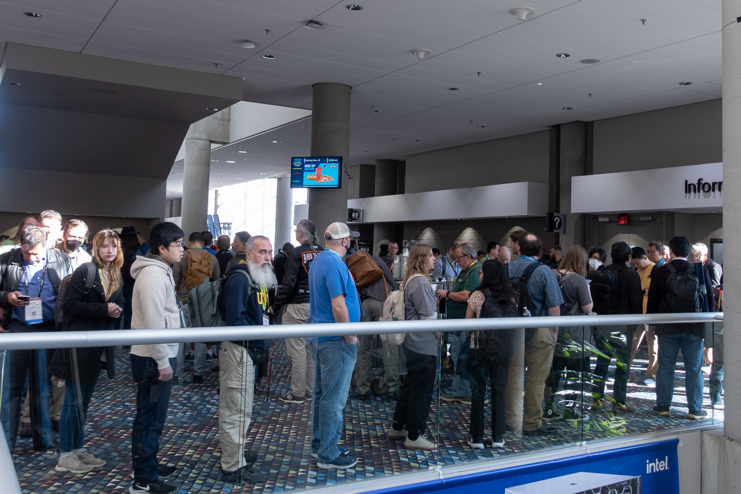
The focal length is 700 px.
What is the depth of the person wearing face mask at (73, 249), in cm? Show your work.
Opposite edges: (69, 220), (76, 268)
Actual size ≈ 36.4 cm
Size in pixels = √((76 − 69)² + (268 − 220)²) = 49 px
Depth = focal length × actual size / size in pixels = 700 × 36.4 / 49 = 520.0 cm
